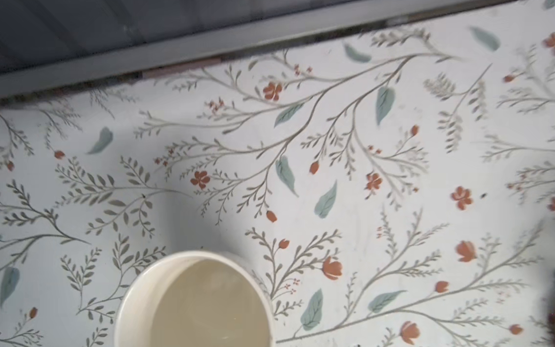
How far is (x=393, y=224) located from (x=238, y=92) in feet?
0.539

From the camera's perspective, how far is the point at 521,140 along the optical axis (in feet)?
0.924

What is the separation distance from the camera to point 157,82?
11.29 inches

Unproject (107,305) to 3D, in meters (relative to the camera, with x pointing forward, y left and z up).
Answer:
(0.253, 0.139, -0.101)

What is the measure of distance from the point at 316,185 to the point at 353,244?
5.4 cm

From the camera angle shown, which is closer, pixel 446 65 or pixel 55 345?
pixel 55 345

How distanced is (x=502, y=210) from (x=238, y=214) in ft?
0.693

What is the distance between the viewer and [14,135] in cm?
27.7

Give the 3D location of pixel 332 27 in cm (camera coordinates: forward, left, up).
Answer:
(30.5, -4.7, 11.9)

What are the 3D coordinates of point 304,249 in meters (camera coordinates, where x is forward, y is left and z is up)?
(0.264, -0.021, -0.058)

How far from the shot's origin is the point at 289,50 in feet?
0.959

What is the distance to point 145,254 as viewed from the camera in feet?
0.856

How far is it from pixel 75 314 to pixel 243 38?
262 millimetres

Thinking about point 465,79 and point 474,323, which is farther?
point 465,79

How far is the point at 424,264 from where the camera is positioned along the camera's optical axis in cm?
26.3

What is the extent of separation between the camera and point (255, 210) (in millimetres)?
269

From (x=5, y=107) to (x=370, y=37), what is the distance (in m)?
0.326

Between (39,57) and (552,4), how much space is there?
45.2cm

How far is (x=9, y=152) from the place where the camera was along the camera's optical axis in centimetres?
27.4

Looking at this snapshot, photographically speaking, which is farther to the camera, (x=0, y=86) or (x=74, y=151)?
(x=0, y=86)

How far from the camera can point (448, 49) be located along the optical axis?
0.966 feet
